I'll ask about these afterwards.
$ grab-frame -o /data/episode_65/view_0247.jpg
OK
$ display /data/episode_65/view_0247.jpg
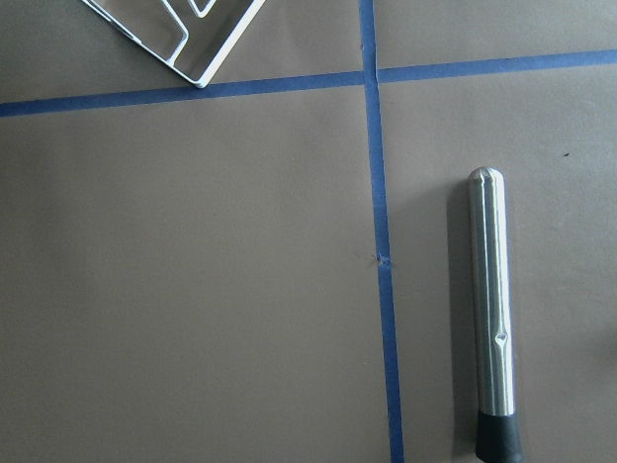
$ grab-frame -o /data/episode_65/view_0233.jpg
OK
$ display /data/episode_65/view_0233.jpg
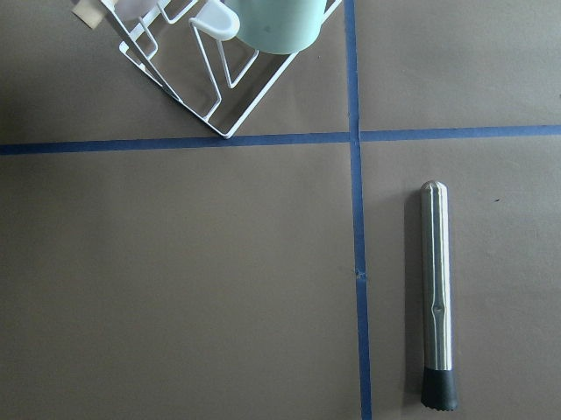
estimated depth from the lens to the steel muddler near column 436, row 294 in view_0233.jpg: 37.8 centimeters
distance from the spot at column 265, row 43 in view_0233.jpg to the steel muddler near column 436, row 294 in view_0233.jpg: 26.6 centimeters
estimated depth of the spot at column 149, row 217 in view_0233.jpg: 38.9 centimeters
